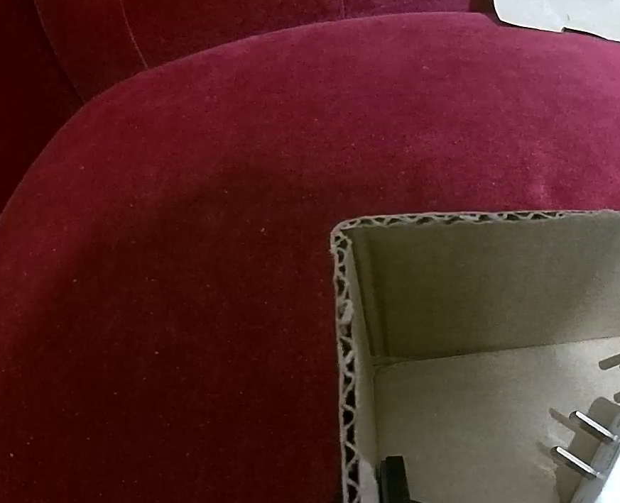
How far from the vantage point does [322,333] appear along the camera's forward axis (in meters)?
0.155

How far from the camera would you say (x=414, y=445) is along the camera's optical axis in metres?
0.122

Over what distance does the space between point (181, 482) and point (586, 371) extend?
14.5 centimetres

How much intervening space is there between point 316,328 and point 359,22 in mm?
275

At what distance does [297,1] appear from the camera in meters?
0.341

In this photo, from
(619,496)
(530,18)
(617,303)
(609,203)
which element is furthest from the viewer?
(530,18)

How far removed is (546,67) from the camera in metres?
0.243

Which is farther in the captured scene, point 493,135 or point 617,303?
point 493,135

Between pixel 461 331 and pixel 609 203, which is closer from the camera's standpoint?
pixel 461 331

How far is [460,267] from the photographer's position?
0.101m

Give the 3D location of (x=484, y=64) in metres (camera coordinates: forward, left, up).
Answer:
(0.251, -0.105, 0.127)

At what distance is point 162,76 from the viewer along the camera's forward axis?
1.105 ft

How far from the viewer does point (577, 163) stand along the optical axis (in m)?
0.186

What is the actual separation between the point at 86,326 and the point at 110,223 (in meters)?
0.065

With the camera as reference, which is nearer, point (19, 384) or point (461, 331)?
point (461, 331)

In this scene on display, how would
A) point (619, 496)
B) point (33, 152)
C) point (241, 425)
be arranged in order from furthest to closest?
1. point (33, 152)
2. point (241, 425)
3. point (619, 496)

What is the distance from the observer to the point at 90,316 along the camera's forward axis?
187mm

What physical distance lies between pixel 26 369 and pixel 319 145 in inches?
7.21

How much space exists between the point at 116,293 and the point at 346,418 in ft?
0.504

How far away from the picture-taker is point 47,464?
0.145 metres

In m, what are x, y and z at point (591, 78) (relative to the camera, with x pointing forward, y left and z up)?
(0.231, -0.175, 0.127)

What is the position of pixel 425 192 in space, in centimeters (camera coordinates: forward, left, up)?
(18.8, -4.9, 2.7)
